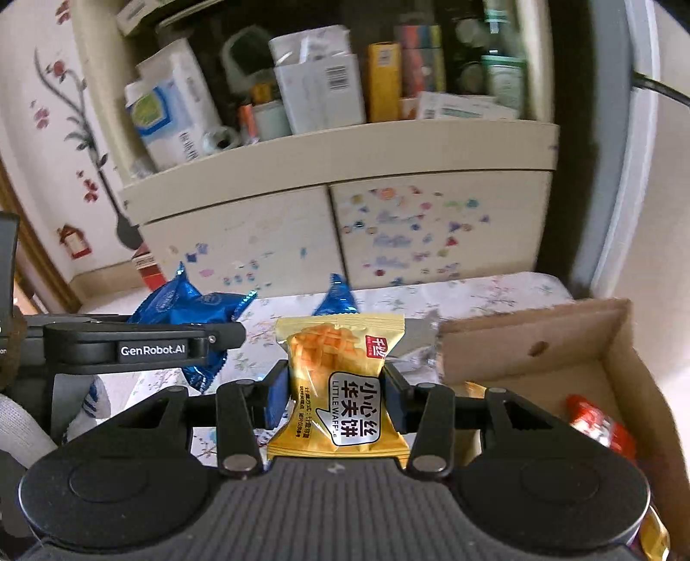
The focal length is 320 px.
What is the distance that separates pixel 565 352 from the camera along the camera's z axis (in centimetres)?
23.5

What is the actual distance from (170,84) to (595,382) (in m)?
0.544

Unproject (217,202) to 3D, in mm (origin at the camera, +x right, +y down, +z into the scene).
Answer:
(-137, -108, 346)

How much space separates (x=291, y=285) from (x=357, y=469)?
37.6cm

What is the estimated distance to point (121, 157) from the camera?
0.319 meters

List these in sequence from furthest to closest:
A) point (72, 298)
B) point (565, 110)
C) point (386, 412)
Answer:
point (72, 298), point (565, 110), point (386, 412)

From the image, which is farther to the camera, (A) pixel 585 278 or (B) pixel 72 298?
(B) pixel 72 298

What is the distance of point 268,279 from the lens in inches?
16.49

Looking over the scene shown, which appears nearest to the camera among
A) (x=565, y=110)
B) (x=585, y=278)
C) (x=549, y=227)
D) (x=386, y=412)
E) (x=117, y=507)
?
(x=117, y=507)

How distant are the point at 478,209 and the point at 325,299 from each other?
0.675 ft

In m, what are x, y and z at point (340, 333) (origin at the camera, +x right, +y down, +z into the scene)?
(0.002, 0.017, 0.138)

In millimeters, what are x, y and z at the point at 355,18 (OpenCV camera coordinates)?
(23, -325, 273)

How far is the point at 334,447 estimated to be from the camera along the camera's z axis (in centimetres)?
10.9

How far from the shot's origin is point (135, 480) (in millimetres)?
44

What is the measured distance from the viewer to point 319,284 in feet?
1.378

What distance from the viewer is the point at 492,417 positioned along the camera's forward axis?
0.232 feet

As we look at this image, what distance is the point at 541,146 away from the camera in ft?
0.910

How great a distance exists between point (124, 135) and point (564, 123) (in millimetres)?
593

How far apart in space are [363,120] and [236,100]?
0.177m

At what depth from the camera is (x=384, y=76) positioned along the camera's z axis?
0.903 ft

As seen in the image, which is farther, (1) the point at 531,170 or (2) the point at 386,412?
(1) the point at 531,170

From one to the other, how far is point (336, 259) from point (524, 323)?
238mm

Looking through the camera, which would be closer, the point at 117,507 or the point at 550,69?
the point at 117,507
